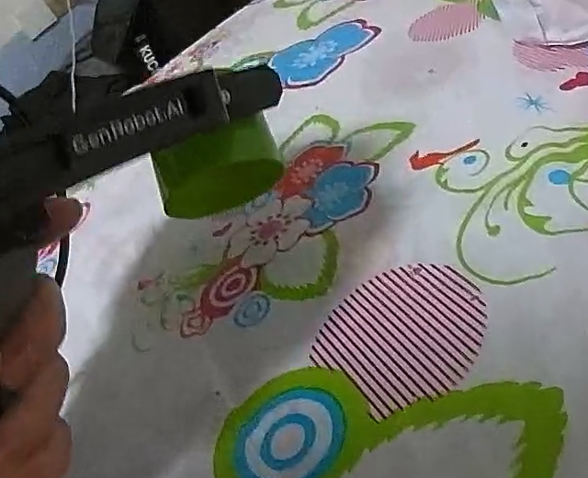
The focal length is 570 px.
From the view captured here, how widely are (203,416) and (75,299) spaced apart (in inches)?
5.79

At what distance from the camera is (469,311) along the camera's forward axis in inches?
6.80

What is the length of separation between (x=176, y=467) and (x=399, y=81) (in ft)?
0.730

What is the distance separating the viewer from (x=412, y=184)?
230 millimetres

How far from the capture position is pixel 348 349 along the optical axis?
18.5 cm

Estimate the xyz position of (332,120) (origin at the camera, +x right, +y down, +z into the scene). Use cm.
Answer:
(1.9, -6.3, 29.8)

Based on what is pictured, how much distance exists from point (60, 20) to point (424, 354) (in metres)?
1.486

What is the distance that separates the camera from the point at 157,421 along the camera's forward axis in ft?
0.679

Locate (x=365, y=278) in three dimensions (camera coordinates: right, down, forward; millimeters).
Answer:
(26, 14, 205)

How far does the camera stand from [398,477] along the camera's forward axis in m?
0.145

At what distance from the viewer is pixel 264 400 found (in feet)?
0.617

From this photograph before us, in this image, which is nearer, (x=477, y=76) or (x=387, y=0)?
(x=477, y=76)

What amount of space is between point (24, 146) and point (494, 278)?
145 millimetres

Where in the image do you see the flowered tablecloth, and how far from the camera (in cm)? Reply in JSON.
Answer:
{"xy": [576, 347], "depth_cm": 14.6}

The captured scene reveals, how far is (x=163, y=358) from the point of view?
0.230 m

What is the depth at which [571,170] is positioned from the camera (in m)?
0.195

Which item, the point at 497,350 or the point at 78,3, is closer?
the point at 497,350

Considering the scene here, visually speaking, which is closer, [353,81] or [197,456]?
[197,456]
